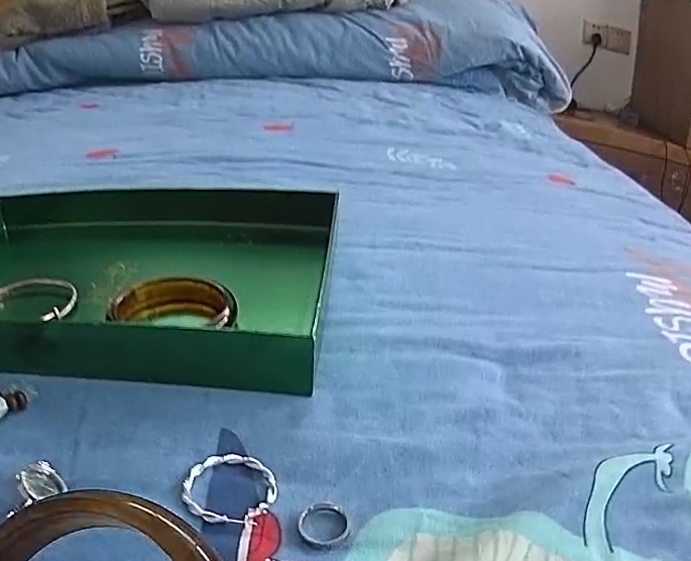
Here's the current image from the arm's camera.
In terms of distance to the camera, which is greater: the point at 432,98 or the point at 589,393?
The point at 432,98.
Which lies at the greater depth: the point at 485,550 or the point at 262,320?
The point at 262,320.
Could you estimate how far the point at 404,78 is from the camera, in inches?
About 53.9 inches.
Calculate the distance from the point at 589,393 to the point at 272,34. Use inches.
About 47.4 inches.
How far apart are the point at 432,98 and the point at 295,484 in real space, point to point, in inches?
About 44.0 inches.
